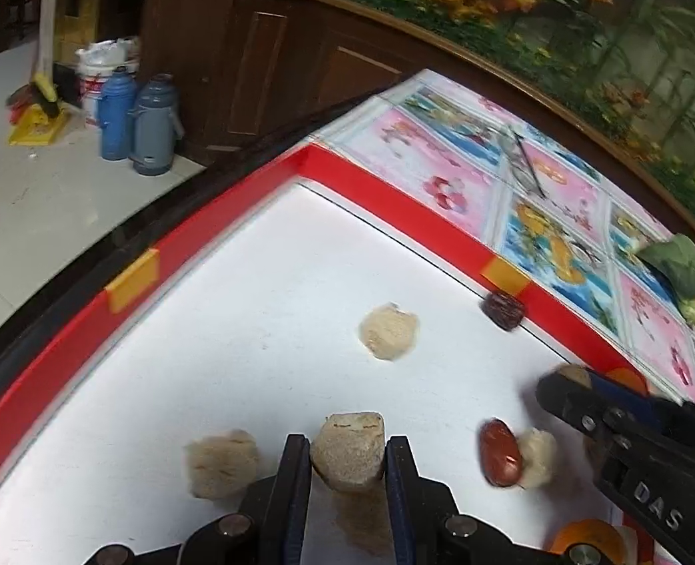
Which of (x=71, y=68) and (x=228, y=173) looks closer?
(x=228, y=173)

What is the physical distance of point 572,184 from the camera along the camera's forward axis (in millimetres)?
435

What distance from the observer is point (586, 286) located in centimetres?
29.7

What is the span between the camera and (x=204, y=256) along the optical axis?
168 millimetres

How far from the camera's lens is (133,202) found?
1205 millimetres

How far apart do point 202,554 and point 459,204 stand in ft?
0.94

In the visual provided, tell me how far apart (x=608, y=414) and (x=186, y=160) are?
1.54 metres

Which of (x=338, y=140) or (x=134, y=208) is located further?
(x=134, y=208)

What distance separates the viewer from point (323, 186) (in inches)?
8.85

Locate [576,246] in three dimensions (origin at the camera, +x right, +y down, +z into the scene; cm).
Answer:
(21.3, -4.0, 34.2)

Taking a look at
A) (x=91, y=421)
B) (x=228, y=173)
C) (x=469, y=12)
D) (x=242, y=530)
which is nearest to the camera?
(x=242, y=530)

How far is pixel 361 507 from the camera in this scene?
4.62 inches

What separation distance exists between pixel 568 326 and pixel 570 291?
0.09m

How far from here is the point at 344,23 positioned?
1.06 metres

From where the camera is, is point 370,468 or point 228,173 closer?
point 370,468

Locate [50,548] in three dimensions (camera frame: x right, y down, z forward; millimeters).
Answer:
(-88, 73, 77)

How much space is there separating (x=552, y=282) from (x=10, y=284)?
1241 mm

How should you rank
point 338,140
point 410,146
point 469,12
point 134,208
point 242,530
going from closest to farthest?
point 242,530 → point 338,140 → point 410,146 → point 469,12 → point 134,208

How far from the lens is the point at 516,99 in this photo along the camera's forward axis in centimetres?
101.8

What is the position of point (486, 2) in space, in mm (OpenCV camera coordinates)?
(385, -812, 923)

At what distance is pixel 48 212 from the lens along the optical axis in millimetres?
1068

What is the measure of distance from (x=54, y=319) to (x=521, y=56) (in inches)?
49.99

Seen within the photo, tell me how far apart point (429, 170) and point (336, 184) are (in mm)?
126
